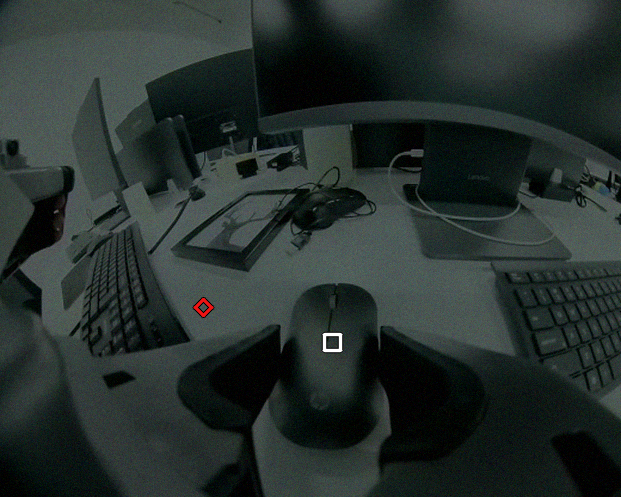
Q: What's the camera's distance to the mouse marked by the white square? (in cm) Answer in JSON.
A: {"result_cm": 9.1}
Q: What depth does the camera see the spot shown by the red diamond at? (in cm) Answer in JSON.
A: {"result_cm": 16.4}
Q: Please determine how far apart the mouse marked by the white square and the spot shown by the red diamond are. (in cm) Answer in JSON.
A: {"result_cm": 13.8}
